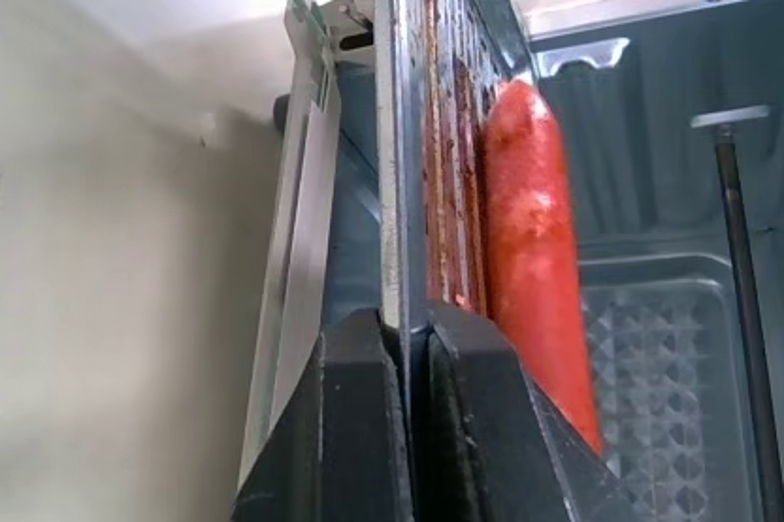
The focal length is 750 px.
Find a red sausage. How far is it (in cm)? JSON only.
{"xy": [530, 225], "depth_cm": 14.5}
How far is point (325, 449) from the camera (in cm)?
6.4
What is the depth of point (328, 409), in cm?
6.9
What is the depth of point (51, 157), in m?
0.212
